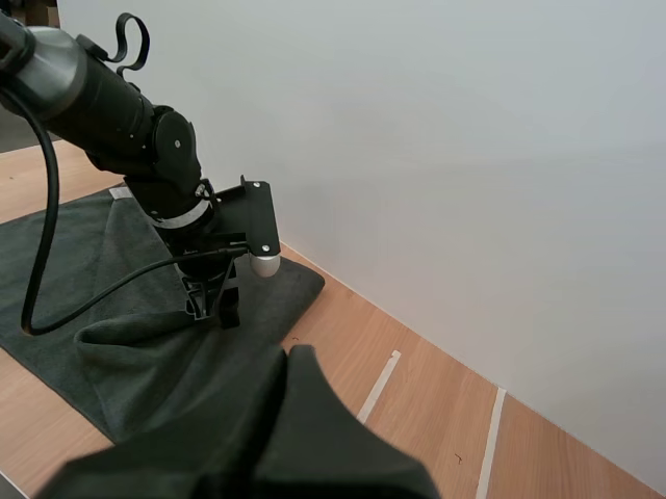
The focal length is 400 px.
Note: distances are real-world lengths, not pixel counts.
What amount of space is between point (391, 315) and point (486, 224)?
223 mm

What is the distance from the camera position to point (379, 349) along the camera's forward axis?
23.13 inches

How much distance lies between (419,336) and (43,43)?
0.562 metres

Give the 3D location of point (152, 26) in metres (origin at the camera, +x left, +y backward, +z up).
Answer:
(0.280, -0.605, 0.345)

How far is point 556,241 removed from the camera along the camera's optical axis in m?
0.472

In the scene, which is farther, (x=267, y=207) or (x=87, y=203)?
(x=87, y=203)

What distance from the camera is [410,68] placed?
1.502 feet

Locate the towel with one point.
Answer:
[126, 359]

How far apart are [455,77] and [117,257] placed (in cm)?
47.8

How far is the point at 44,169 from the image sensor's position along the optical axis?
62.1 cm

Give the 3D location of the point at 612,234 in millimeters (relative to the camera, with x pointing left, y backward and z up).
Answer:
(-302, -439, 21)

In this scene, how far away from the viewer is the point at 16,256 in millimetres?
491

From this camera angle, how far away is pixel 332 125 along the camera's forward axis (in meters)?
0.540

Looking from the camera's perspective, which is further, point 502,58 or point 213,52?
point 213,52

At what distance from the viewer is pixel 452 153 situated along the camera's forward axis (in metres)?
0.482

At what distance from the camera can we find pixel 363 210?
1.905ft

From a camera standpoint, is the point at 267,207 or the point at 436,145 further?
the point at 436,145

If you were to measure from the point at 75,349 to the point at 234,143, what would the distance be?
366 mm
